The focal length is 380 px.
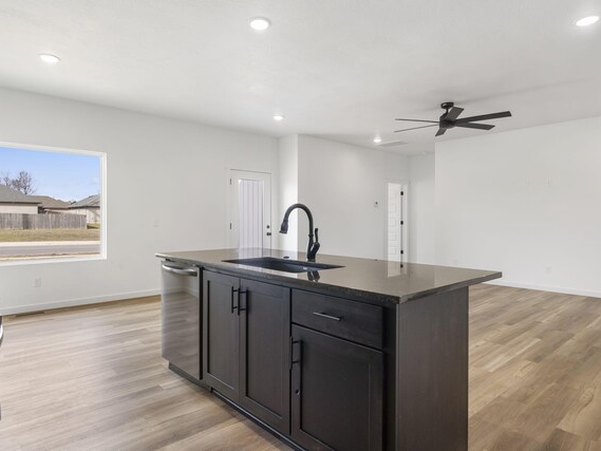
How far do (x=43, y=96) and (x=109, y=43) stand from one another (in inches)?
79.8

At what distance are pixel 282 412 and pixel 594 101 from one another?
5.46m

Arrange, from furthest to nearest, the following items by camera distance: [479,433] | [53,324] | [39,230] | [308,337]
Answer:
1. [39,230]
2. [53,324]
3. [479,433]
4. [308,337]

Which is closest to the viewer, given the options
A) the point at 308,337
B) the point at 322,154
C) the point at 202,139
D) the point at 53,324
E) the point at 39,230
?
the point at 308,337

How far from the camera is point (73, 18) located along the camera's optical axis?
9.07ft

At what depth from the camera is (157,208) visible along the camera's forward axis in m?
5.49

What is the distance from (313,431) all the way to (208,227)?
4674mm

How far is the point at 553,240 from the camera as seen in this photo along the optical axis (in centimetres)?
609

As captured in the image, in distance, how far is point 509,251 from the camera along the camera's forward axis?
21.5 ft

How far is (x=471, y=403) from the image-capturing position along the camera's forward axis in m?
2.44

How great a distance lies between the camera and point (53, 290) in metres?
4.63

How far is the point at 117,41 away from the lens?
3133 mm

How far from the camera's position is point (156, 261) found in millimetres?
5491

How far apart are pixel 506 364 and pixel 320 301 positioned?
2.20 meters

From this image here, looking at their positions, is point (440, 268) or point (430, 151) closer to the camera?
point (440, 268)

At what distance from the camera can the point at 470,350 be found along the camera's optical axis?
3.38 m

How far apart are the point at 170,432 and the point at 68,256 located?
3.77 meters

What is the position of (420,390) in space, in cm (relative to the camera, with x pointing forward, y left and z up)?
(157, -49, -67)

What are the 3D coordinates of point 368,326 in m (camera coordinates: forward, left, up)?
(1.52, -0.27, -0.40)

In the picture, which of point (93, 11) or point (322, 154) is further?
point (322, 154)

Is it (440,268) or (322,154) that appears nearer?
(440,268)

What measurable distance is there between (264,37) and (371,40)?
0.89 metres

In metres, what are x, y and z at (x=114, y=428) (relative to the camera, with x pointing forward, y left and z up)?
(2.08, 1.03, -1.13)
